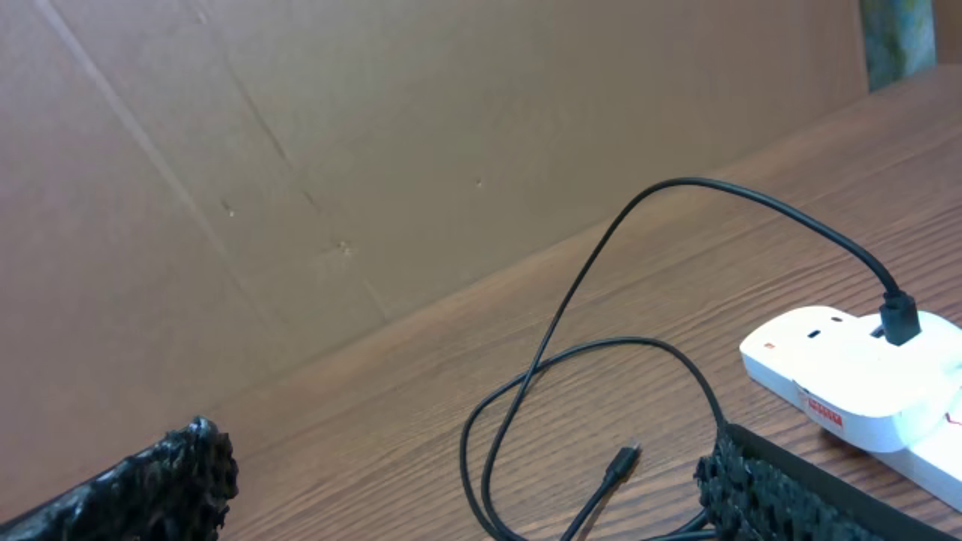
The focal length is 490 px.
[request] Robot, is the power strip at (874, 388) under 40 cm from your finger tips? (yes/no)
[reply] yes
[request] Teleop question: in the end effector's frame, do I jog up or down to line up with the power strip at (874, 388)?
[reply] down
